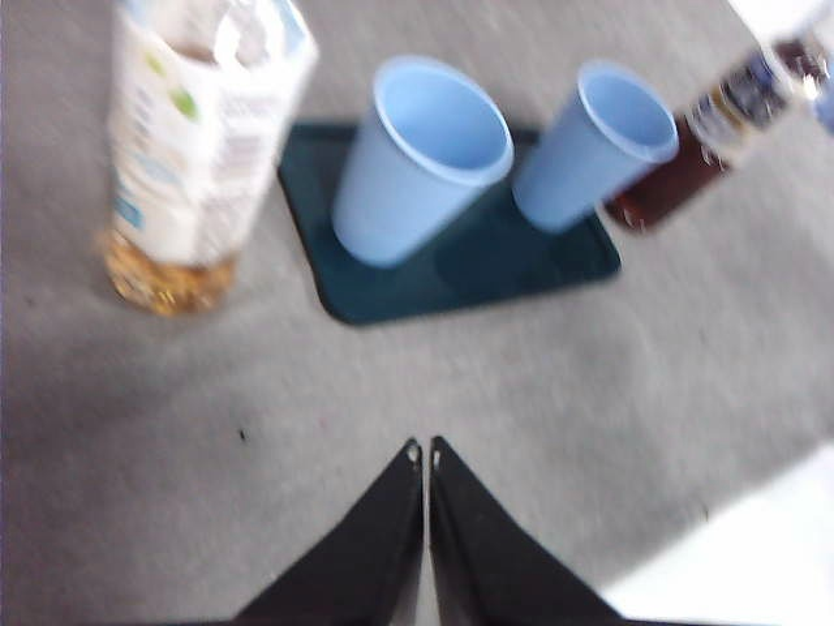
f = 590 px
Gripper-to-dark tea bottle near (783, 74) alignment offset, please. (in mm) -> 240 mm to the right; 82 mm up.
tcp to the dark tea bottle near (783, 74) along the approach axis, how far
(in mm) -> 328 mm.
